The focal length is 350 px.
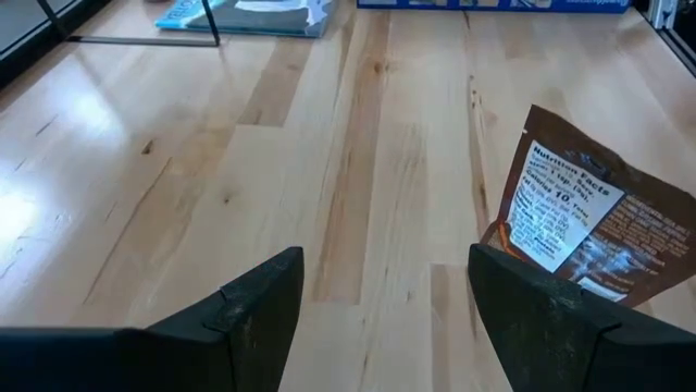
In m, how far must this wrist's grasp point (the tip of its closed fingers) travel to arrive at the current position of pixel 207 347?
0.064

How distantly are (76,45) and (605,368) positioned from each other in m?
0.576

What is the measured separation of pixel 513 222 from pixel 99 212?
291mm

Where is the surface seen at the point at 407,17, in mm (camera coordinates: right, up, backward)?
(74, 234, -453)

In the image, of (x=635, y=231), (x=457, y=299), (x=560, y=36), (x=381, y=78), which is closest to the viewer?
(x=635, y=231)

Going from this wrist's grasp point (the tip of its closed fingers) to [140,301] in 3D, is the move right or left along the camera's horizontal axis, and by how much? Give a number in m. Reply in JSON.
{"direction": "left", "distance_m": 0.144}

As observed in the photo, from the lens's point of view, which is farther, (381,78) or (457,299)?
(381,78)

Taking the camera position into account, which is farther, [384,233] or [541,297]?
[384,233]

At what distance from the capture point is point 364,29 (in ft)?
1.427

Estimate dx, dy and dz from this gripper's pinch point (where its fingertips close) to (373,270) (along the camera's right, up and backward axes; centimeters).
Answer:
(0.5, -2.8, -12.3)

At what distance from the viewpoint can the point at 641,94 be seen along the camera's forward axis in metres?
0.343

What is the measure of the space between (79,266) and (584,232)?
0.303 meters

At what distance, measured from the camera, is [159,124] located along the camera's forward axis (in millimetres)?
331

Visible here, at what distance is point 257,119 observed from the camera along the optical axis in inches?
13.08

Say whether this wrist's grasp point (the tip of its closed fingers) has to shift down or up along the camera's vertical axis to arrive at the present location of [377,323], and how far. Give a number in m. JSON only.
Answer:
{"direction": "down", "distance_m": 0.055}

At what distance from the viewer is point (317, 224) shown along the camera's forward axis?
0.256 m

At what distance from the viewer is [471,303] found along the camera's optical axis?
21.7 centimetres

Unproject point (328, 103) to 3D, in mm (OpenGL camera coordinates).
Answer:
(-21, 93, -344)

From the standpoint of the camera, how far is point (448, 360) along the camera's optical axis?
197 millimetres

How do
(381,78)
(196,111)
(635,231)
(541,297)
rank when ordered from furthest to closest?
1. (381,78)
2. (196,111)
3. (635,231)
4. (541,297)

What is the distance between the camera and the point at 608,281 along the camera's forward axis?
0.157 metres

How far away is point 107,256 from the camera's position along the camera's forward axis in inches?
9.59

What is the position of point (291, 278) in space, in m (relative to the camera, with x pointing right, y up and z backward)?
(-0.015, -0.021, -0.092)

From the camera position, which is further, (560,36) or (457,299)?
(560,36)

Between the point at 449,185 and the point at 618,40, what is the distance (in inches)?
12.55

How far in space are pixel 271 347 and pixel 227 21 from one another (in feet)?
1.540
